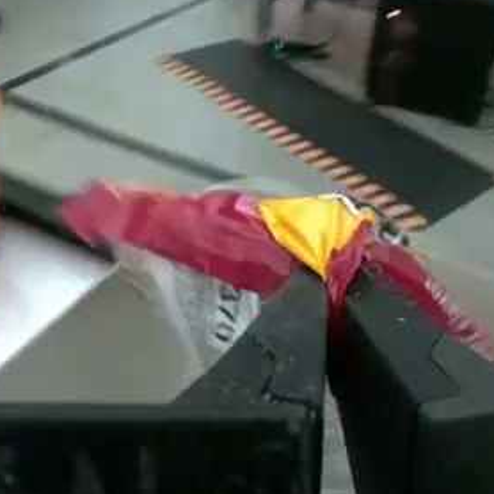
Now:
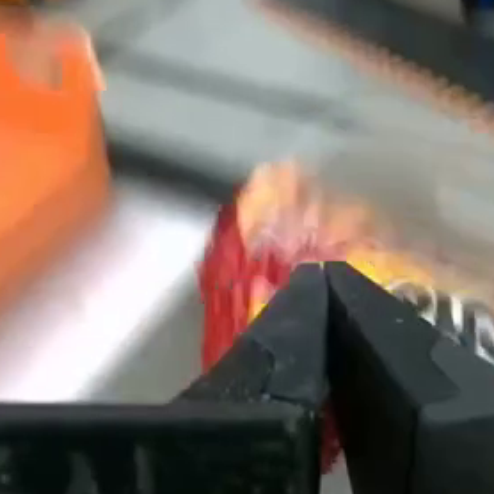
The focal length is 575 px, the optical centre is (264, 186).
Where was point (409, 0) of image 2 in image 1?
[317, 83]
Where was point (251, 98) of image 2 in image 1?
[156, 157]
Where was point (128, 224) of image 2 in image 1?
[6, 267]
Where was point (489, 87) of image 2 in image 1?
[384, 169]
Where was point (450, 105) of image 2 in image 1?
[346, 184]
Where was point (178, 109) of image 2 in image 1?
[80, 159]
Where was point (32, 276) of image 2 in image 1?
out of view
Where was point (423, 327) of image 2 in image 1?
on the gripper
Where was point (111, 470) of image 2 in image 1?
on the gripper
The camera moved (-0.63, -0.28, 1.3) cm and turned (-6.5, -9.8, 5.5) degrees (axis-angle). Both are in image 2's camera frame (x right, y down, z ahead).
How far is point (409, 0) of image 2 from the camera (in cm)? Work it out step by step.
In image 1: (317, 83)
Lens distortion: small
With the camera's turn undone = (317, 83) rotated by (6.5, 9.8, -5.5) degrees = (408, 0)
Shift in x = 408 − 409 = -1 px, too small to triangulate
Estimated depth ≈ 225.5 cm
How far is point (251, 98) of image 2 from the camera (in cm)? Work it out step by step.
In image 1: (156, 157)
Lens distortion: small
With the camera's turn undone = (156, 157) rotated by (6.5, 9.8, -5.5) degrees = (250, 98)
Shift in x = 250 − 251 = -1 px, too small to triangulate
Estimated depth ≈ 187.4 cm
